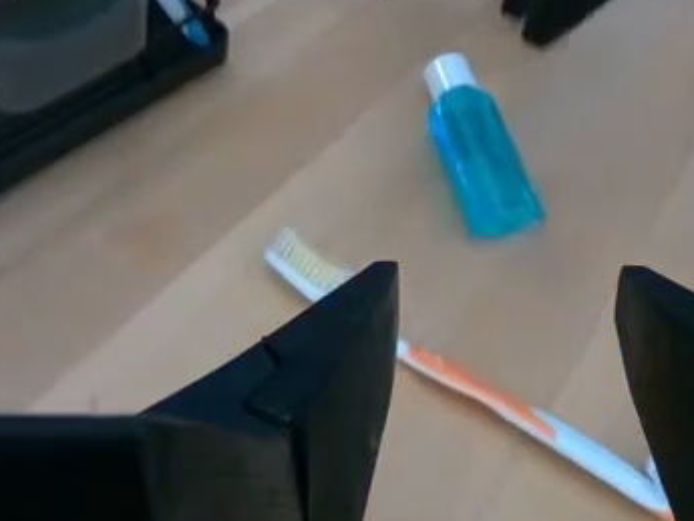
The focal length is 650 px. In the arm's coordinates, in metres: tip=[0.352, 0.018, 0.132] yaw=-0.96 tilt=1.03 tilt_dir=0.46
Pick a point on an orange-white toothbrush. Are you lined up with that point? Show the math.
Orange-white toothbrush: at (463, 385)
Spot straight below the gripper: (377, 487)
Error right in the picture ≈ 0.028 m
Error up in the picture ≈ 0.035 m
Picture right, in the arm's axes = (cos(yaw), sin(yaw)) = (cos(-0.96), sin(-0.96)) = (0.574, -0.819)
Picture up, in the arm's axes = (-sin(yaw), cos(yaw)) = (0.819, 0.574)
Move = error right * picture right + error up * picture up = 0.028 * (0.574, -0.819) + 0.035 * (0.819, 0.574) = (0.045, -0.003) m
Goal = tip + move = (0.352, 0.018) + (0.045, -0.003) = (0.397, 0.015) m
Length of the move = sqrt(0.045^2 + (-0.003)^2) = 0.045 m
Lined up (within 0.02 m)? 0.045 >= 0.02, so no
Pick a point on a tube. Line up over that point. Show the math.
Tube: at (477, 159)
Spot straight below the gripper: (377, 487)
Error right in the picture ≈ 0.033 m
Error up in the picture ≈ 0.131 m
Picture right, in the arm's axes = (cos(yaw), sin(yaw)) = (cos(-0.96), sin(-0.96)) = (0.574, -0.819)
Picture up, in the arm's axes = (-sin(yaw), cos(yaw)) = (0.819, 0.574)
Move = error right * picture right + error up * picture up = 0.033 * (0.574, -0.819) + 0.131 * (0.819, 0.574) = (0.126, 0.048) m
Goal = tip + move = (0.352, 0.018) + (0.126, 0.048) = (0.478, 0.066) m
Length of the move = sqrt(0.126^2 + 0.048^2) = 0.135 m
Lined up before the move (within 0.02 m)? 0.135 >= 0.02, so no
